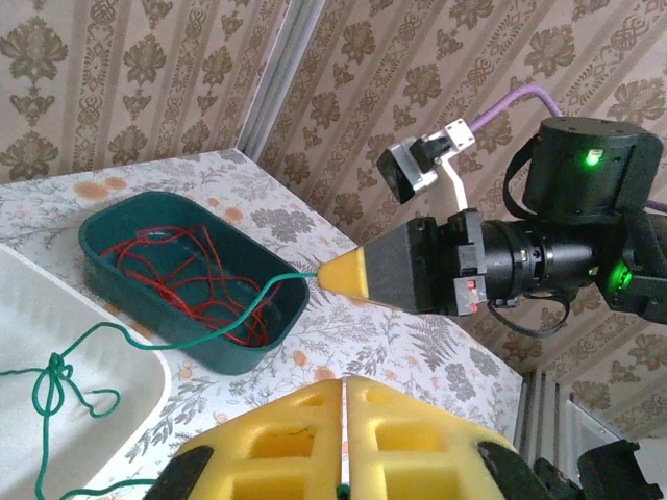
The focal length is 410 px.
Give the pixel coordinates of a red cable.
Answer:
[176, 266]

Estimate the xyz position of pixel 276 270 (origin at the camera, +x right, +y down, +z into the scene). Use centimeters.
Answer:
(-7.8, 2.5, 52.5)

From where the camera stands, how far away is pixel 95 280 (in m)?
0.418

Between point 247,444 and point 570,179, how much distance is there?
26.5cm

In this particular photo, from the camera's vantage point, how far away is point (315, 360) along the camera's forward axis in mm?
512

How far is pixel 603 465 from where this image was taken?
1.390 feet

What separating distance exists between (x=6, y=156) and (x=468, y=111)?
2.140 feet

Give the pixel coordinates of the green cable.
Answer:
(157, 346)

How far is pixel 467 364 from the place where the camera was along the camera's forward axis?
0.655 meters

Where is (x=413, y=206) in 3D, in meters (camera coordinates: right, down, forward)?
(0.142, -0.082, 0.760)

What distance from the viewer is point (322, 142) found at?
806 mm

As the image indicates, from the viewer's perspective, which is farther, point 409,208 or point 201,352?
point 409,208

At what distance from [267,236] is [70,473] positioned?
1.349ft

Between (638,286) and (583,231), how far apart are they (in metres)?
0.050

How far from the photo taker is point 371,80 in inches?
28.45

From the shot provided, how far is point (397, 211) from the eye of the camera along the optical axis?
30.65 inches

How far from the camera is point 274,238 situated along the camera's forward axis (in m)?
0.666

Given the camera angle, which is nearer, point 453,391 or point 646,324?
point 453,391

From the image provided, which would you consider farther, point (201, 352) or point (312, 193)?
point (312, 193)
